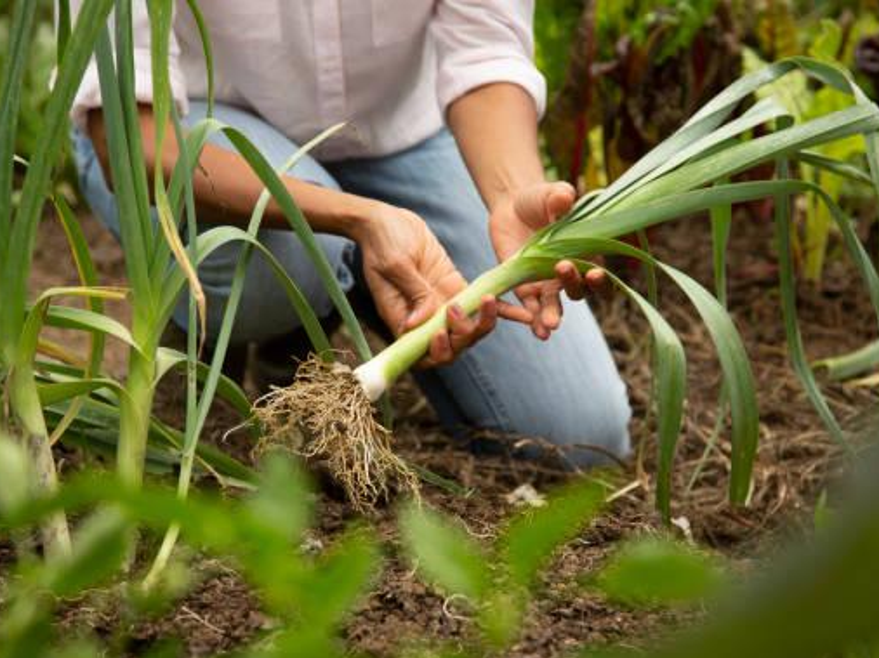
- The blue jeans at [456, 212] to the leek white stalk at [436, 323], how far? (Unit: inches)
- ~18.1 inches
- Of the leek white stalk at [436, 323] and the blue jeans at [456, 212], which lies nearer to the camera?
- The leek white stalk, by the look of it.
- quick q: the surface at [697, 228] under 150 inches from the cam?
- Yes.
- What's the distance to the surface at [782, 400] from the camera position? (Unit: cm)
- Looks like 200.8 centimeters.
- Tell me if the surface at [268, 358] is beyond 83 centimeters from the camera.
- Yes.
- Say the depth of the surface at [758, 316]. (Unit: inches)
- Maybe 87.9 inches.
